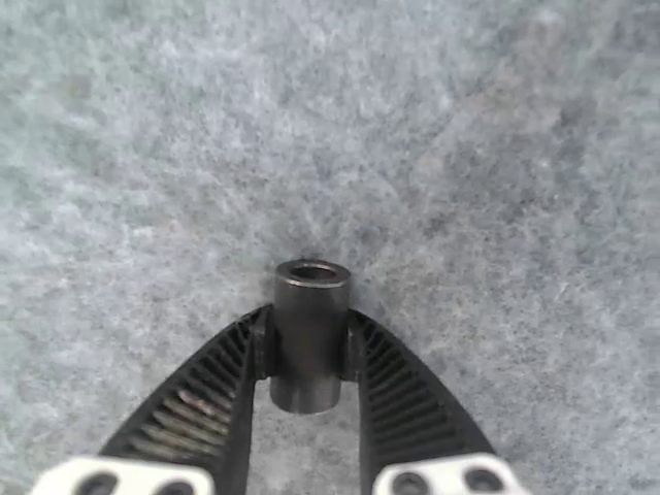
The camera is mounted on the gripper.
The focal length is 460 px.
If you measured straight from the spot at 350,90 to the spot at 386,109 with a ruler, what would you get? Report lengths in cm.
0.9 centimetres
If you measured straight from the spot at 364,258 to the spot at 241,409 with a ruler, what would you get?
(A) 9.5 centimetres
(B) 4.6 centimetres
B
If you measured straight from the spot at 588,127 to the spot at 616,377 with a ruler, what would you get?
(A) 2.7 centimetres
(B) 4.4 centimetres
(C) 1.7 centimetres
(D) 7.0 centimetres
D
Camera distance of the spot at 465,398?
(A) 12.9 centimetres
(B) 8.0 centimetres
A
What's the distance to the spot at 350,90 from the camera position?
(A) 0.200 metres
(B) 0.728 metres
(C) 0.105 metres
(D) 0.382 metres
C
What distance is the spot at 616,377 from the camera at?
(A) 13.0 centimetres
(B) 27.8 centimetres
A
